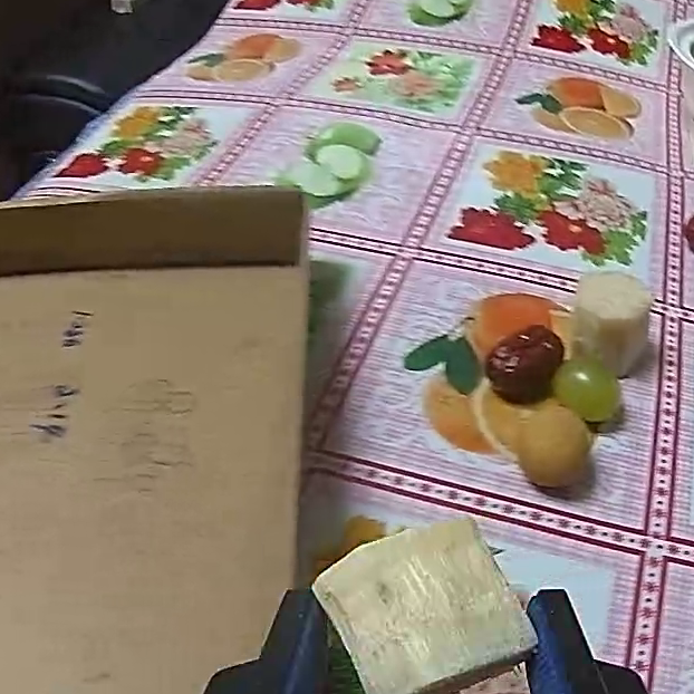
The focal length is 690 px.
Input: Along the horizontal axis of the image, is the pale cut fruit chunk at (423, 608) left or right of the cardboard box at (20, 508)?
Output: right
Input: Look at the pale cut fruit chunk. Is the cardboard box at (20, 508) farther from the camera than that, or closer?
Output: farther
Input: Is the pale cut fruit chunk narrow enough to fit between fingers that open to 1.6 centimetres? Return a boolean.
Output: false
